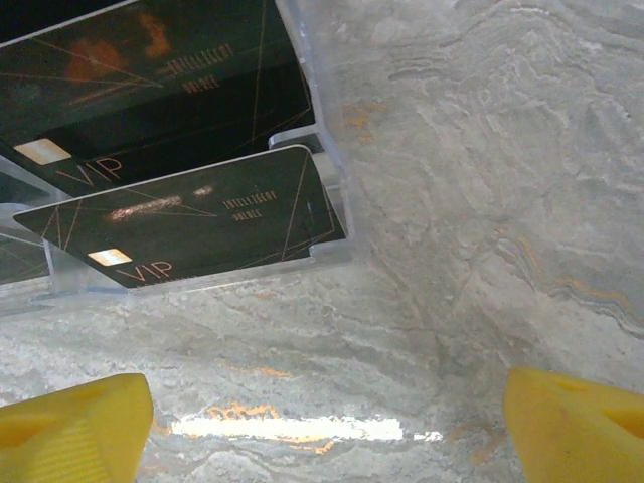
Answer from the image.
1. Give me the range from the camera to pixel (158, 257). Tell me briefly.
Roughly 125 mm from the viewpoint.
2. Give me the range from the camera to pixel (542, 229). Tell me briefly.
Roughly 123 mm from the viewpoint.
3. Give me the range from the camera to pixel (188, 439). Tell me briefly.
Roughly 147 mm from the viewpoint.
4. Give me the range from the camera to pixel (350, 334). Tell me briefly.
Roughly 135 mm from the viewpoint.
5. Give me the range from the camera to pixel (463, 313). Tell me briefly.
Roughly 128 mm from the viewpoint.
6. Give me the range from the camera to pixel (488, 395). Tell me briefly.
Roughly 125 mm from the viewpoint.
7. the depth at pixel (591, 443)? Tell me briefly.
Estimated at 65 mm.
